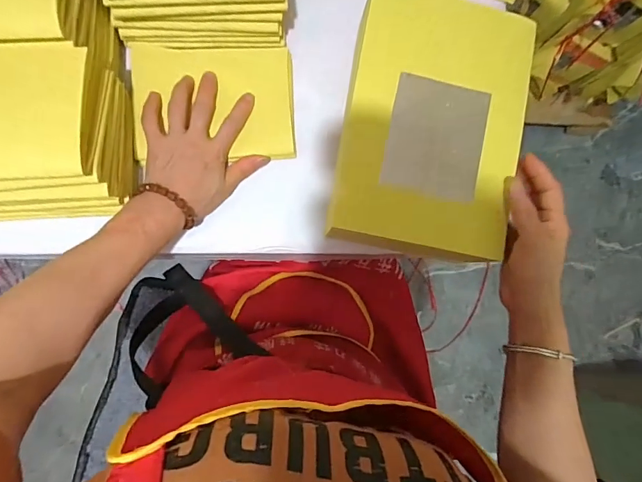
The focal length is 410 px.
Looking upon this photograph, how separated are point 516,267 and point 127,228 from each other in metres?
0.343

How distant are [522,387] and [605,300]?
150.5 cm

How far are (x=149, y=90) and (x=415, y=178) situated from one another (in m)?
0.281

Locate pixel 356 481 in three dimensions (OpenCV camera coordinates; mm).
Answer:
(16, 108, 186)

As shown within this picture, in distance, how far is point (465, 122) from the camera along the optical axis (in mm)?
370

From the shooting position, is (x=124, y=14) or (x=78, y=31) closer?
(x=78, y=31)

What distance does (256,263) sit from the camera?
1.689ft

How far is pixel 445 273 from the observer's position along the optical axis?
52.95 inches

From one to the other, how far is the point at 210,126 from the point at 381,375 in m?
0.327

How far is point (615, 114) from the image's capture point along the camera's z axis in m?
1.416

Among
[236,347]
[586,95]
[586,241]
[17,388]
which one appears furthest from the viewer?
[586,241]

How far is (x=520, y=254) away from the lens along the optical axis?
362 mm

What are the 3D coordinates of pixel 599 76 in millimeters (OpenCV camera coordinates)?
(754, -444, 1100)

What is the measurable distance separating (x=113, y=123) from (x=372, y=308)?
38.2cm

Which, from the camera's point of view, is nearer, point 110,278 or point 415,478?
point 415,478

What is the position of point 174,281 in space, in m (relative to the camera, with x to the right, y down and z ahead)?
(-0.178, 0.048, 0.499)

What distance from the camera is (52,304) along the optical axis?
0.299 meters

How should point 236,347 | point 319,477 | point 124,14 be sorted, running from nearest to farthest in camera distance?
point 319,477 → point 124,14 → point 236,347

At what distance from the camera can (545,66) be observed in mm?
1027

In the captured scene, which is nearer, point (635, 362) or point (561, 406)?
point (561, 406)

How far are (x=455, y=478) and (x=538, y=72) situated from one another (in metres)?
1.117

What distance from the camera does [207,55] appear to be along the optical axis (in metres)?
0.426

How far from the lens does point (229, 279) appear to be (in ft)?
1.681
